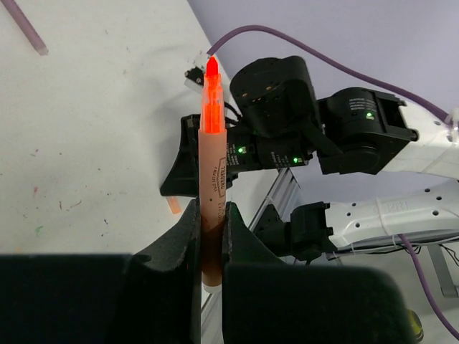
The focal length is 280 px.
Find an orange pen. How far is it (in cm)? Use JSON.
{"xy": [212, 132], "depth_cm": 10.4}
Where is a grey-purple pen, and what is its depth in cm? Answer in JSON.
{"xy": [23, 19], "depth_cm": 31.1}
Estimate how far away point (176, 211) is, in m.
0.41
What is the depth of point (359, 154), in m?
0.26
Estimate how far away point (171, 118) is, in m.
0.47
